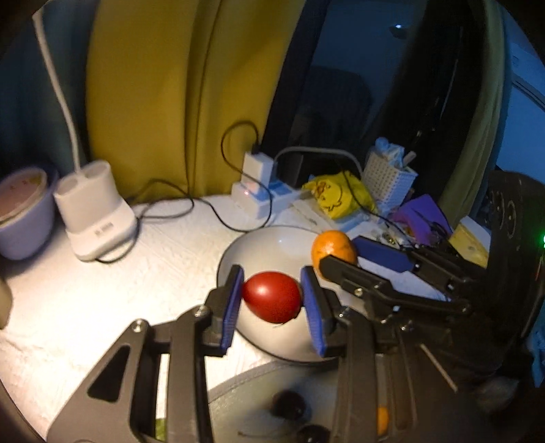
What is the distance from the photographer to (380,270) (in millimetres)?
291

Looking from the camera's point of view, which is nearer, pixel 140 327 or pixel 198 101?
pixel 140 327

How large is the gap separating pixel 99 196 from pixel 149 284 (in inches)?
5.12

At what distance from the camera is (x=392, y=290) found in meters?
0.101

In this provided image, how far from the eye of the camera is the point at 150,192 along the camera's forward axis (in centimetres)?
28.9

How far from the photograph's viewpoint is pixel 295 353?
0.162 metres

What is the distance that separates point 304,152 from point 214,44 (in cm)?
22.3

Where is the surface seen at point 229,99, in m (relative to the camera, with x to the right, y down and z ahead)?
(-0.057, -0.164, 0.244)

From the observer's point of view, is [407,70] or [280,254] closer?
[280,254]

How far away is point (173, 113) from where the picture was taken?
212 mm

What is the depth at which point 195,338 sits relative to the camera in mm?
61

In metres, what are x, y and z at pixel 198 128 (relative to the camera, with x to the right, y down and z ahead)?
(-0.103, -0.129, 0.259)

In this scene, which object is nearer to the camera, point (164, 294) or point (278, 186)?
point (164, 294)

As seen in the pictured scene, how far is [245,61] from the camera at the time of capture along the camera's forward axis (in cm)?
20.5

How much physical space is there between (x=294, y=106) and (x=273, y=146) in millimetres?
92

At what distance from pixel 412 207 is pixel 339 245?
15.28 inches

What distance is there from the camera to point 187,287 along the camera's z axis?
0.204 m

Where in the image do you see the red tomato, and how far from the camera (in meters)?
(272, 297), 0.099 meters
